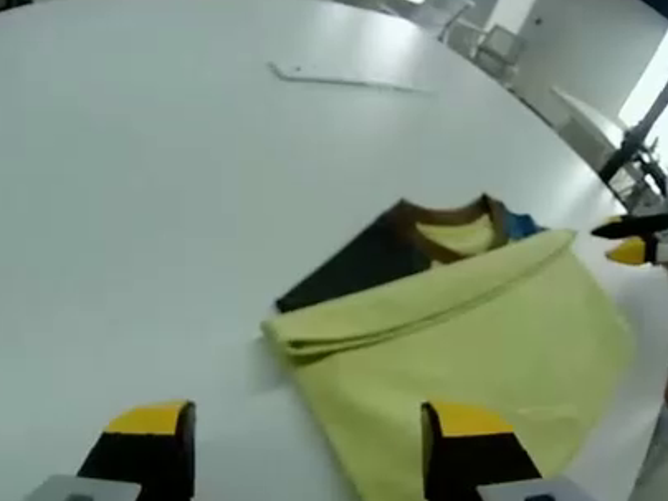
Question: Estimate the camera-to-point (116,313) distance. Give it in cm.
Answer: 15.2

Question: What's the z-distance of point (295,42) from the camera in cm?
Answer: 48.9

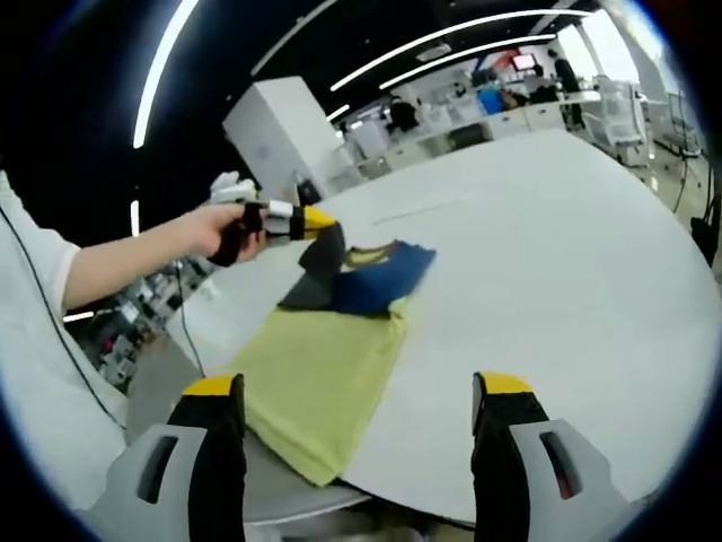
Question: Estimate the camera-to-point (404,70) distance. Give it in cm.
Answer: 466.6

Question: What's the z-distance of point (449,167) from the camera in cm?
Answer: 77.9

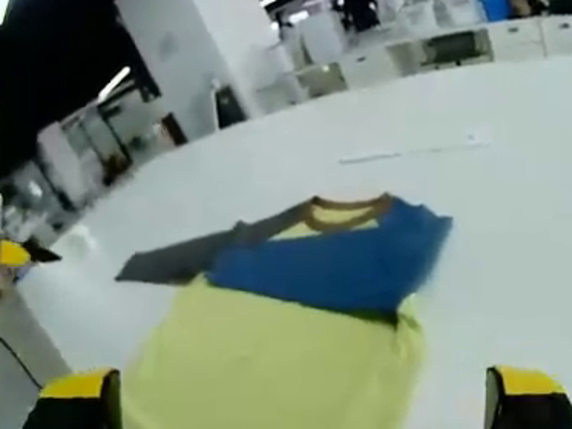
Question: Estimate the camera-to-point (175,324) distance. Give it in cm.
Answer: 41.4

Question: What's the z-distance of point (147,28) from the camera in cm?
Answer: 286.6

